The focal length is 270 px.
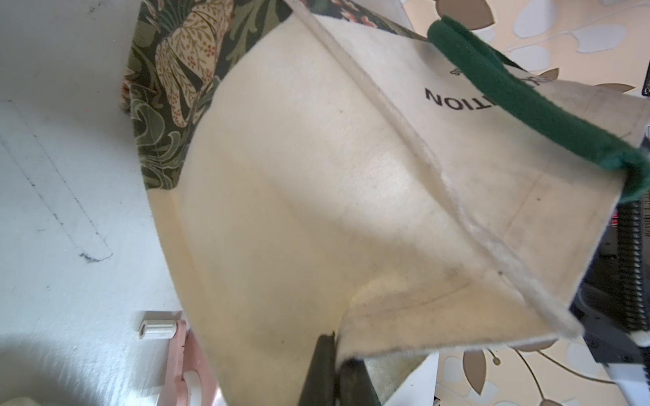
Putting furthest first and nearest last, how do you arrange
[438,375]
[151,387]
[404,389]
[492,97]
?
[438,375], [404,389], [151,387], [492,97]

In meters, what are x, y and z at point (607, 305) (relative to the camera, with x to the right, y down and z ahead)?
(0.189, 0.064, 0.171)

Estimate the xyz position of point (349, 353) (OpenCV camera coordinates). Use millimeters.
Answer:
(7, 40, 77)

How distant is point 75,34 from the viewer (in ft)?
0.516

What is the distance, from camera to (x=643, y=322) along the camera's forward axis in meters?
0.159

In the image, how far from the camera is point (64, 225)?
0.520ft

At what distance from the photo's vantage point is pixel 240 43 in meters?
0.131

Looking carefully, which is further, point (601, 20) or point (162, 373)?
point (601, 20)

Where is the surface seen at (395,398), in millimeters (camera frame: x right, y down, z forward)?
(138, 354, 520)

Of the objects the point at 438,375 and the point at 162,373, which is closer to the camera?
the point at 162,373

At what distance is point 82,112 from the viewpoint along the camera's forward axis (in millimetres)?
161

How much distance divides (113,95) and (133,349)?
0.502 ft

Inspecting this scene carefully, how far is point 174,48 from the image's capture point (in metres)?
0.149

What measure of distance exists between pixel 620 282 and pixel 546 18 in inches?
18.88

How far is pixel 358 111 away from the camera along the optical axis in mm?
109

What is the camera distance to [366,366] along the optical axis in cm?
7.9

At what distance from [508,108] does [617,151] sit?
40mm

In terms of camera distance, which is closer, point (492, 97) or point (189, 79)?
point (492, 97)

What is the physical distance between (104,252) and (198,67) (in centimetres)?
12.0

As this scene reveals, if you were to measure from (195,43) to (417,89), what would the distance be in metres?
0.116

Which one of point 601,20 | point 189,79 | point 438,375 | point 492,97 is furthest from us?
point 438,375

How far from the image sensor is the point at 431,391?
0.688 metres
